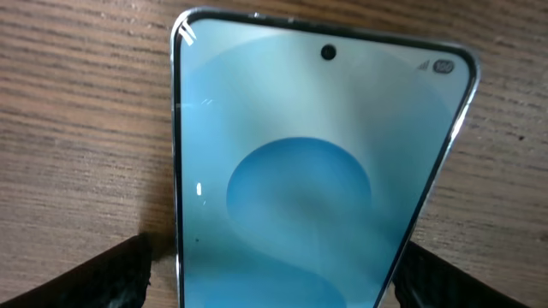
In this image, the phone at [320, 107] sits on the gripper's right.
